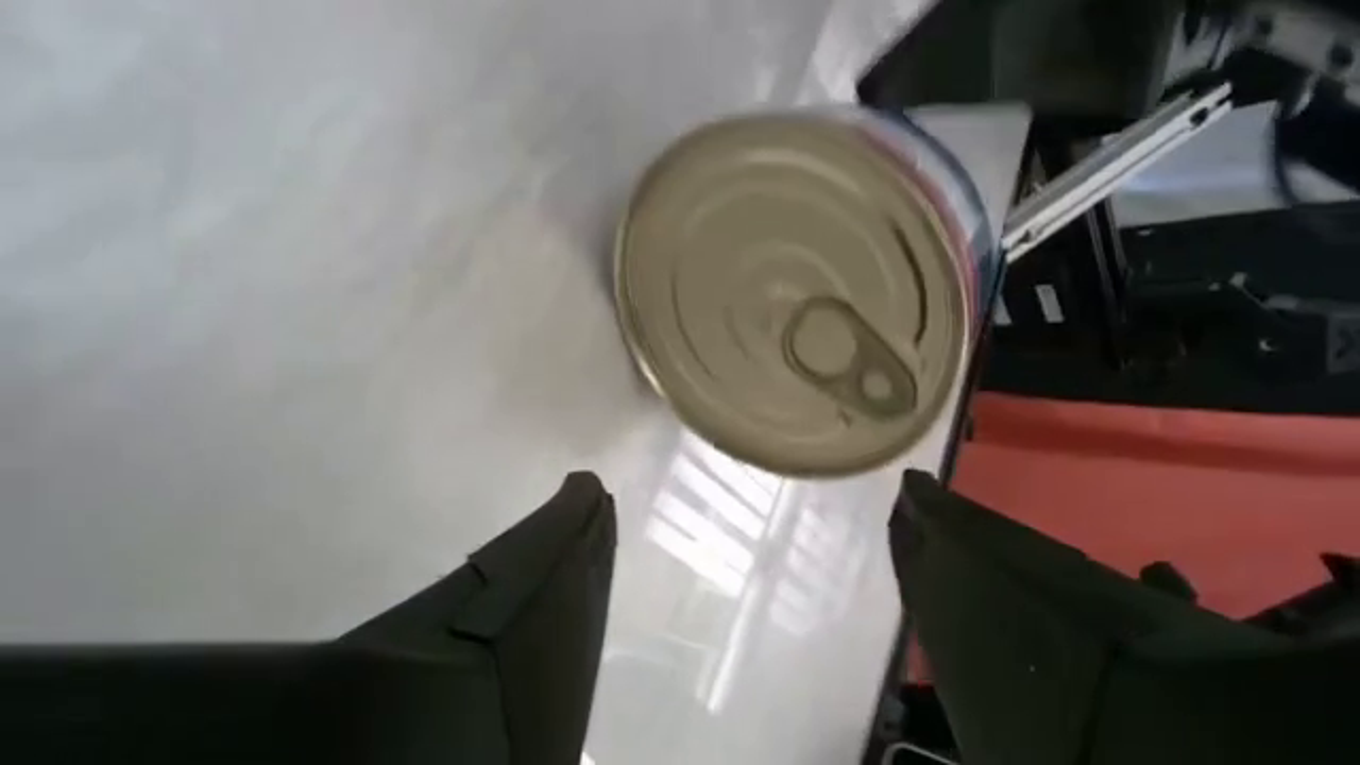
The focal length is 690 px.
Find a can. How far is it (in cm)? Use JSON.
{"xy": [810, 258], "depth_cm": 14.0}
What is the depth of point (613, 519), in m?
0.103
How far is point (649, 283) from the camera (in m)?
0.169
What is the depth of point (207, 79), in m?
0.110
